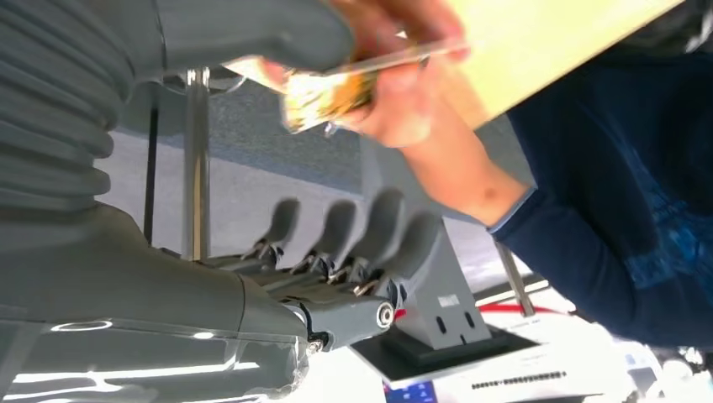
Q: Any idea how far the surface at (631, 293) is from the surface at (563, 237)?
A. 93mm
B. 148mm
A: A. 93mm
Q: Can you tell how far the surface at (563, 237) is from the camera?
A. 713mm
B. 346mm
C. 167mm
A: B. 346mm
Q: Checking: how far is the surface at (631, 293) from my camera right now?
A. 241mm
B. 355mm
C. 523mm
A: B. 355mm
Q: Quick one: depth of the surface at (573, 240)?
A. 197mm
B. 348mm
A: B. 348mm
